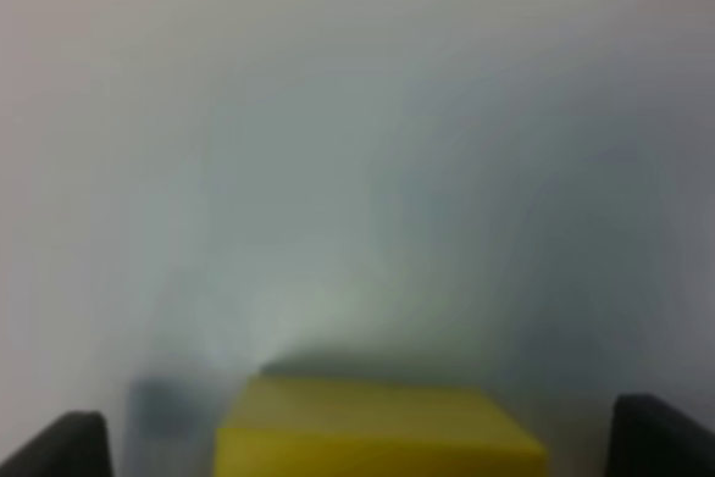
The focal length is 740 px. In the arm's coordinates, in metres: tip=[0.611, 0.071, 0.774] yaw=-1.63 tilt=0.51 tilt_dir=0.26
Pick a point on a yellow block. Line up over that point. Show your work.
Yellow block: at (328, 462)
Spot straight below the gripper: (342, 438)
Error right in the image ≈ 0.002 m
Error up in the image ≈ 0.001 m
Image right, in the arm's axes = (cos(yaw), sin(yaw)) = (cos(-1.63), sin(-1.63)) = (-0.059, -0.998)
Image up, in the arm's axes = (-sin(yaw), cos(yaw)) = (0.998, -0.059)
Move = error right · image right + error up · image up = 0.002 · (-0.059, -0.998) + 0.001 · (0.998, -0.059) = (0.001, -0.002) m
New position = tip + move = (0.611, 0.071) + (0.001, -0.002) = (0.612, 0.069) m
Length of the move = √(0.001² + (-0.002)²) = 0.002 m
Lined up before moving (within 0.02 m)? 0.002 < 0.02, so yes
